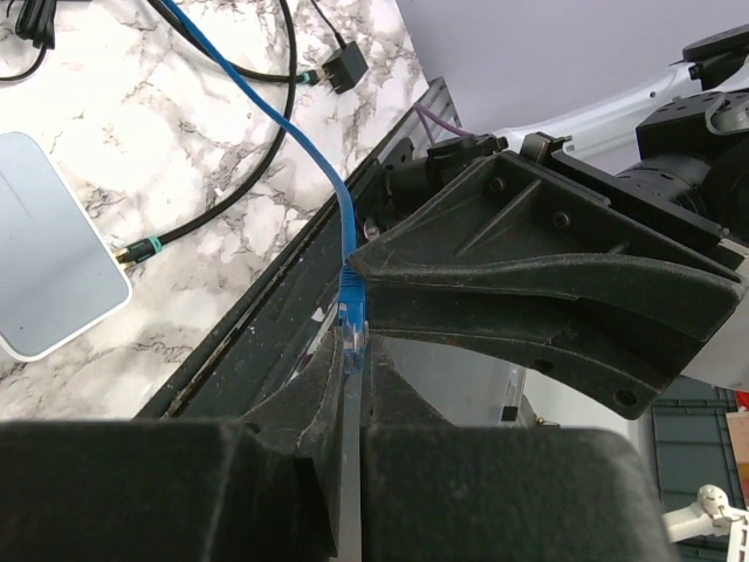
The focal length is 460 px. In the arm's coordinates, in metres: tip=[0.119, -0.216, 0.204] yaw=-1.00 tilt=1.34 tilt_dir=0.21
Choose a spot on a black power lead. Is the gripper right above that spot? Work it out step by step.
Black power lead: pixel (35, 24)
Where the gripper would land: (75, 374)
Offset right in the image ≈ -0.060 m
Offset up in the image ≈ 0.174 m
Image right, in the arm's axes = (cos(yaw), sin(yaw)) = (cos(-1.00), sin(-1.00)) = (0.540, -0.841)
Image up, in the arm's axes = (-sin(yaw), cos(yaw)) = (0.841, 0.540)
Move = offset right · image right + offset up · image up = -0.060 · (0.540, -0.841) + 0.174 · (0.841, 0.540) = (0.114, 0.144) m
Goal = tip + move = (0.119, -0.216) + (0.114, 0.144) = (0.233, -0.072) m
Length of the move = √(0.114² + 0.144²) = 0.184 m
Lined up (within 0.02 m)? 0.184 ≥ 0.02, so no
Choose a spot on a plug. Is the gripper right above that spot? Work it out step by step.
Plug: pixel (344, 69)
Where the gripper would land: (75, 374)
Offset right in the image ≈ 0.197 m
Offset up in the image ≈ 0.330 m
Image right, in the arm's axes = (cos(yaw), sin(yaw)) = (cos(-1.00), sin(-1.00)) = (0.540, -0.841)
Image up, in the arm's axes = (-sin(yaw), cos(yaw)) = (0.841, 0.540)
Move = offset right · image right + offset up · image up = 0.197 · (0.540, -0.841) + 0.330 · (0.841, 0.540) = (0.384, 0.013) m
Goal = tip + move = (0.119, -0.216) + (0.384, 0.013) = (0.503, -0.203) m
Length of the move = √(0.384² + 0.013²) = 0.384 m
Lined up (within 0.02 m)? 0.384 ≥ 0.02, so no
